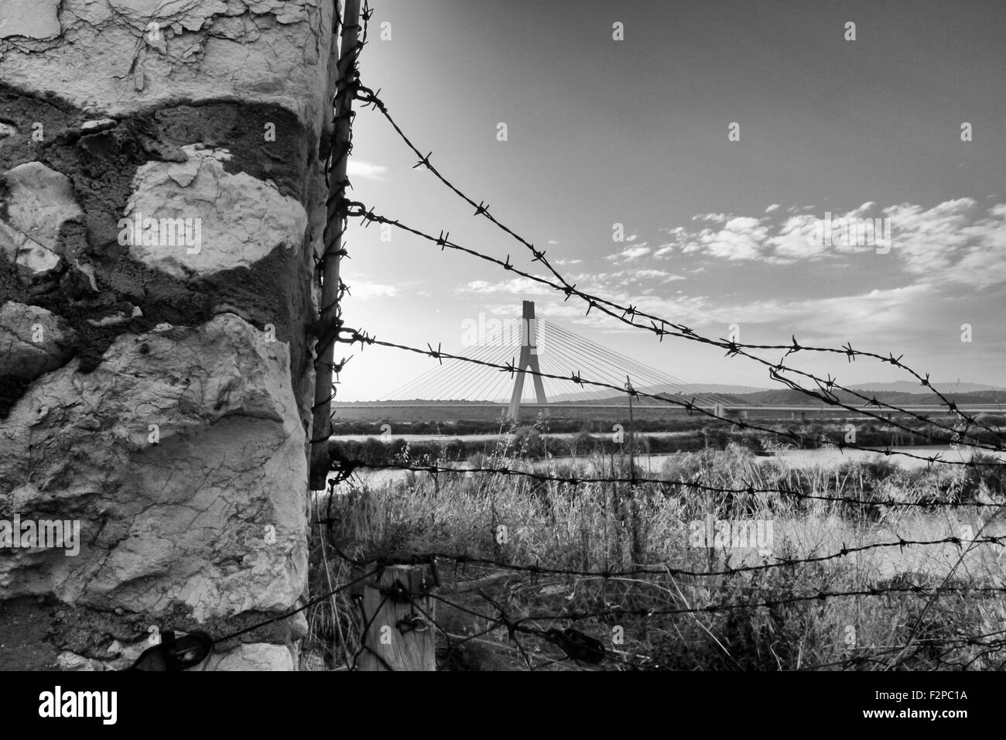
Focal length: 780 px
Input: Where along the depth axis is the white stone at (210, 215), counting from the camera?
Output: 95.8 centimeters
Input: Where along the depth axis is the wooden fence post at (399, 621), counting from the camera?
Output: 102.3 centimeters
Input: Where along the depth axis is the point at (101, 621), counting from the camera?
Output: 91.3 centimeters
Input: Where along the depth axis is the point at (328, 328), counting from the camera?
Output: 110.6 centimeters
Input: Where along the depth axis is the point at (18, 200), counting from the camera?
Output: 94.1 centimeters
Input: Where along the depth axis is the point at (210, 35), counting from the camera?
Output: 97.8 centimeters
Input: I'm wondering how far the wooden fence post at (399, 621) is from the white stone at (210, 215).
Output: 56.6 centimeters
